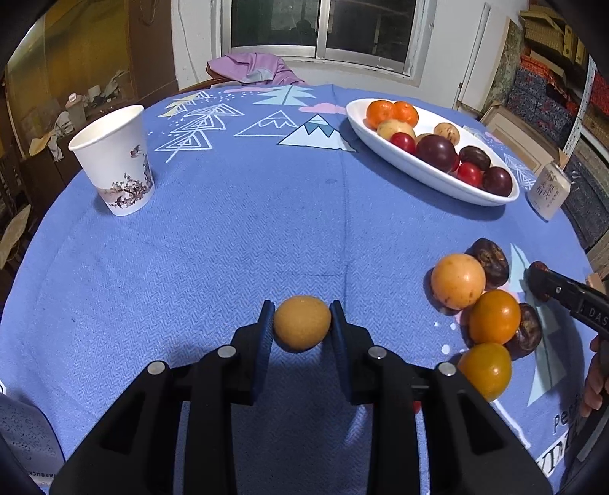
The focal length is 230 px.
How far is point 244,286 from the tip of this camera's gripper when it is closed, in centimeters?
3.6

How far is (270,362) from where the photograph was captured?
11.1cm

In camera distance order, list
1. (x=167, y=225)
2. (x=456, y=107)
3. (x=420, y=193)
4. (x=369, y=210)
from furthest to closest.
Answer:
(x=456, y=107)
(x=420, y=193)
(x=369, y=210)
(x=167, y=225)

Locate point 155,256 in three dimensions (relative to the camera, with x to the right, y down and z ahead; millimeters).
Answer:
(-104, 4, 144)

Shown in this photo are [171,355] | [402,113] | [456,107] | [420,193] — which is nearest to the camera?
[171,355]

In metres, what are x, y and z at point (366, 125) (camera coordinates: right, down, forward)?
(0.090, -0.171, 0.277)

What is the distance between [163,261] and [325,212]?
0.412ft

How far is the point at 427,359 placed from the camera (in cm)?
11.3

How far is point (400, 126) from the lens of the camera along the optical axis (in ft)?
0.699

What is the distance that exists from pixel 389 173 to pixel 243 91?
13.49 inches

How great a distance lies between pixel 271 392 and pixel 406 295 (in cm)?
10.0

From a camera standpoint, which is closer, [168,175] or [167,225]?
[167,225]

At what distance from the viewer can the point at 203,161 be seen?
22.0cm

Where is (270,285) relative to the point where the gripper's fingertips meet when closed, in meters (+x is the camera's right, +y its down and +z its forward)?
(-0.018, -0.014, 0.008)

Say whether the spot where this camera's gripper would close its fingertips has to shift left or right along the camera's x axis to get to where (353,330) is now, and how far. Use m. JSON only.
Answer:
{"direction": "right", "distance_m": 0.022}

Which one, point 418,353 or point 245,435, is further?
point 418,353

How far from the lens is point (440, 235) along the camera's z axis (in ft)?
0.572

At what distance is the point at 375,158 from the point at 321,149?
61mm

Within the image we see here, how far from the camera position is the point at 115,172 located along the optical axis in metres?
0.134

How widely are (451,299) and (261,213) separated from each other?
14.6cm

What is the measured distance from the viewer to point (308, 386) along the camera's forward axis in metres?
0.104

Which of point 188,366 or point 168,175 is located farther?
point 168,175

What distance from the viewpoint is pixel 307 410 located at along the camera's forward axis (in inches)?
3.79

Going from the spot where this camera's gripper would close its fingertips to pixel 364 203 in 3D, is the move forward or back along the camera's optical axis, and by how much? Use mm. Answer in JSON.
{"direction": "forward", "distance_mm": 59}

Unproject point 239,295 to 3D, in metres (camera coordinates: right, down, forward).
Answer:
(-0.036, 0.026, 0.133)

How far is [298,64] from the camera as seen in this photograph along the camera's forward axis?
0.962 m
